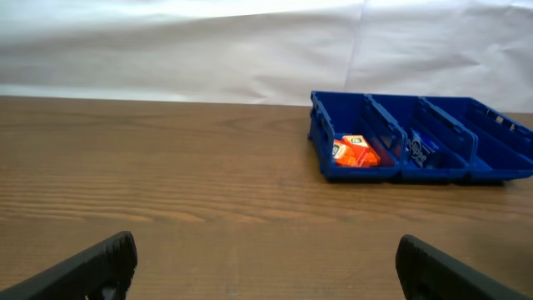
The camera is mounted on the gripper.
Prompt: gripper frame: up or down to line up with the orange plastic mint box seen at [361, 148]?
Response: down

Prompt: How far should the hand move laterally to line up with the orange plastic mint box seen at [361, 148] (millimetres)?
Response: 128 to the right

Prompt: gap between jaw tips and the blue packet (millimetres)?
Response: 393

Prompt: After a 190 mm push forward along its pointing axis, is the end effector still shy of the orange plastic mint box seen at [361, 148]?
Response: yes

